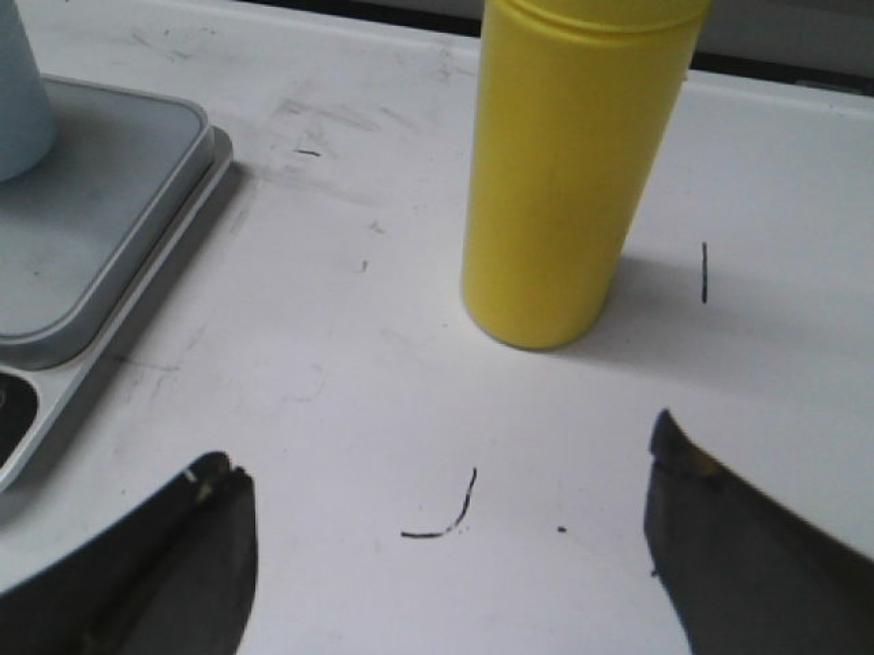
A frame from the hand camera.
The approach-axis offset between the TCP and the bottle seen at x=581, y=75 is 9.3 centimeters.
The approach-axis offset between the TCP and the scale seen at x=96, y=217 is 17.4 centimeters.
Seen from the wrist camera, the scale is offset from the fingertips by 14.2 centimeters left.
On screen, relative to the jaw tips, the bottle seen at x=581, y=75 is higher.
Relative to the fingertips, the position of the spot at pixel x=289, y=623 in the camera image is lower.
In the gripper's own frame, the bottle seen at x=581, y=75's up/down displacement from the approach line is 6.7 centimeters up.
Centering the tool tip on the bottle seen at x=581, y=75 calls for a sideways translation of 3.6 centimeters right.
